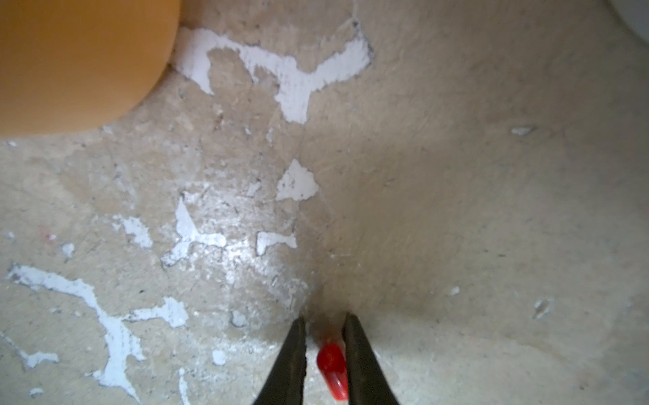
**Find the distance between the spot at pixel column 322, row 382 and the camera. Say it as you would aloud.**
Ten centimetres.

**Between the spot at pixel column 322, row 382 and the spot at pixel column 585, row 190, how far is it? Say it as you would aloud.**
Thirteen centimetres.

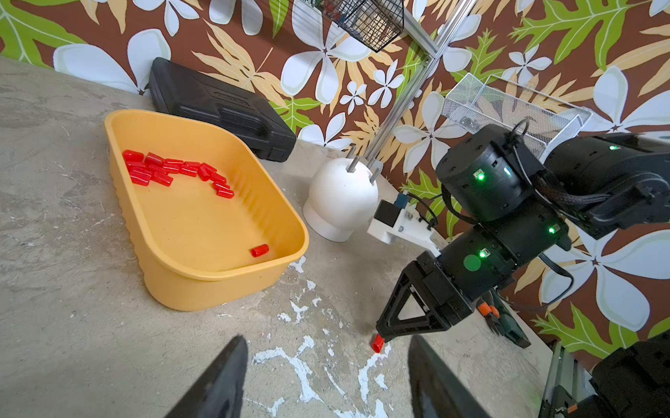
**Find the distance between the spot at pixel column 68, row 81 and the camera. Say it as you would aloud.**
Thirty-eight centimetres.

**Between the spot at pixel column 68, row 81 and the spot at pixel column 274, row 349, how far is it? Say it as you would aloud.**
Forty-eight centimetres.

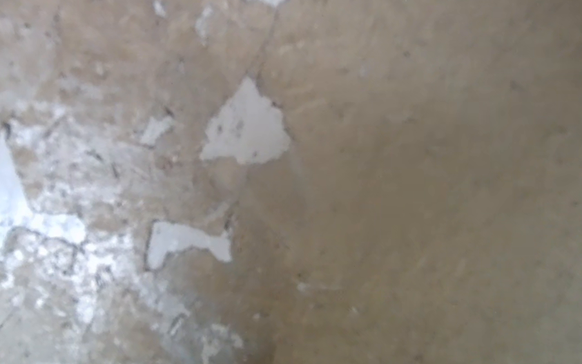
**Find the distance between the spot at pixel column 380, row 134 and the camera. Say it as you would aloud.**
Eight centimetres.

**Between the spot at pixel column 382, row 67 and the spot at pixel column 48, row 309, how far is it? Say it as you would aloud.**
Seven centimetres.

